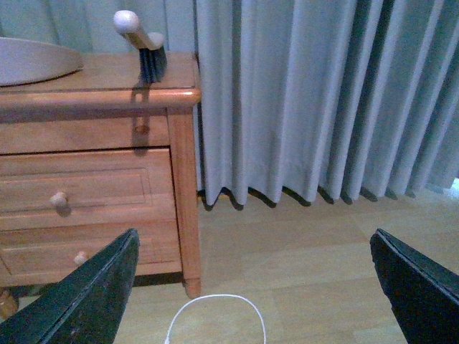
How far must the jaws travel forward to reach the level of the beige handle seen at (x=59, y=201)?
0.293 meters
The beige handle seen at (x=59, y=201) sits on which side of the fingers, left or right?
Left
